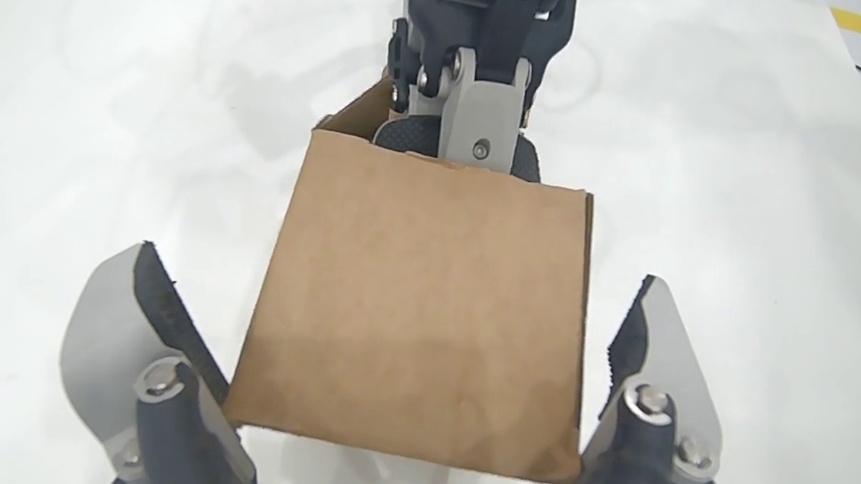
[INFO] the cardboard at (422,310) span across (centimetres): 8.4
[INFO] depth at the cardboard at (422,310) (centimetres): 10.9
